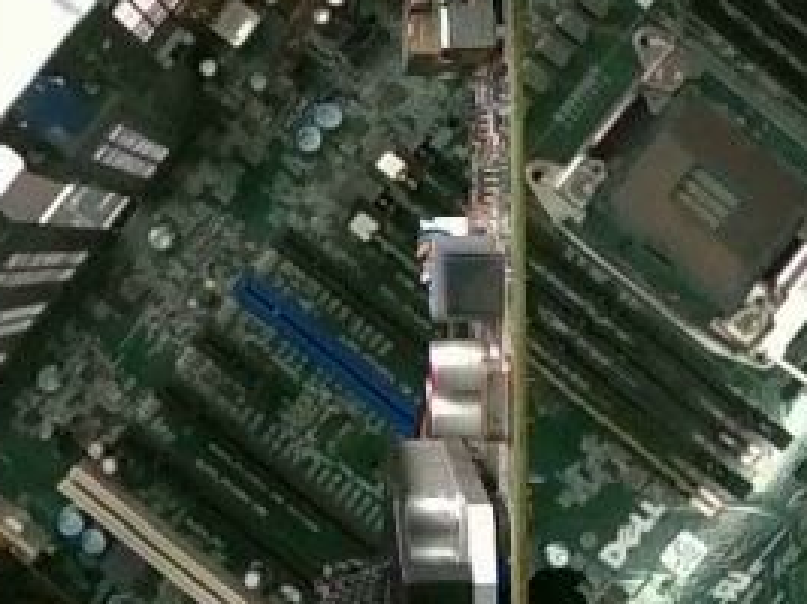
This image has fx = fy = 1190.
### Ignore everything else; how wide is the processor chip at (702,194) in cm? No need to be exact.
It's about 6 centimeters across.

